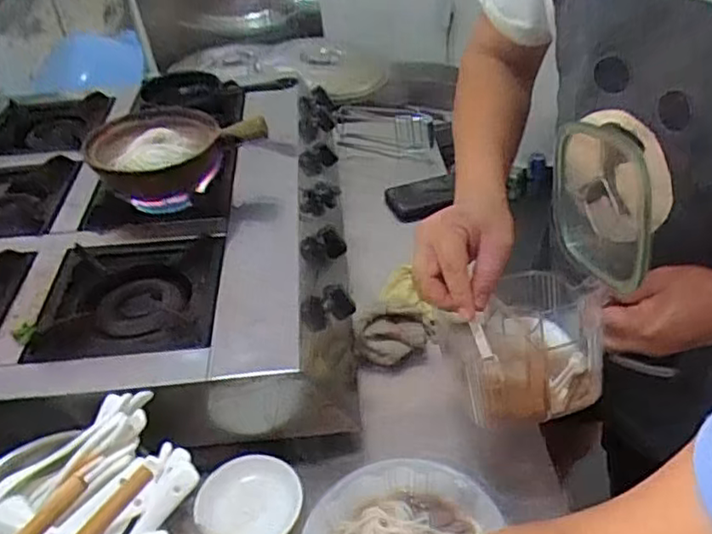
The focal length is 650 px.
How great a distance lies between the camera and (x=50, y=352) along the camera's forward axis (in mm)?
609

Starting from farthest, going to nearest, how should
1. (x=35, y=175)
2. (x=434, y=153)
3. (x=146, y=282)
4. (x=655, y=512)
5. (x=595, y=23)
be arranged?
(x=434, y=153), (x=35, y=175), (x=146, y=282), (x=595, y=23), (x=655, y=512)

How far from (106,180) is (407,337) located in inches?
15.99

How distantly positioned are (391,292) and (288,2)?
1.36 metres

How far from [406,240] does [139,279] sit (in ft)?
1.76

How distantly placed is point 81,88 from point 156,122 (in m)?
0.56

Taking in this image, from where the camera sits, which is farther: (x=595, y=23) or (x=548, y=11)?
(x=548, y=11)

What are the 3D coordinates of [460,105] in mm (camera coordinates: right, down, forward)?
(119, -184, 731)

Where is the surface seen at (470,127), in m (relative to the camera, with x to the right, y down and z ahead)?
(0.140, -0.170, 0.787)

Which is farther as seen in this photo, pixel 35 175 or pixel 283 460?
pixel 35 175

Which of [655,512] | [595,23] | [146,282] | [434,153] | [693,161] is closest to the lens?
[655,512]

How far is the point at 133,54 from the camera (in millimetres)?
1191

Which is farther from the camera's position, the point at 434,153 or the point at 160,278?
the point at 434,153

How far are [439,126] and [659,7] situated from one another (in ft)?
3.18

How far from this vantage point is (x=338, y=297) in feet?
2.25

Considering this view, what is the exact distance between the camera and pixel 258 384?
590 mm

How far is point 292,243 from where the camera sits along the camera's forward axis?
29.92 inches

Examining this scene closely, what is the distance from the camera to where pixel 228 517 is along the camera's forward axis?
590mm

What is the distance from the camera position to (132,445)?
21.10 inches

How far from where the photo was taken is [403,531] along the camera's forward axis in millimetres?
534

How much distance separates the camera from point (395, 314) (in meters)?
0.75

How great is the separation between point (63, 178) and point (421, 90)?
3.913 feet

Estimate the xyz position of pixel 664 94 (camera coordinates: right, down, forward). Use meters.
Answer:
(0.254, -0.142, 0.531)
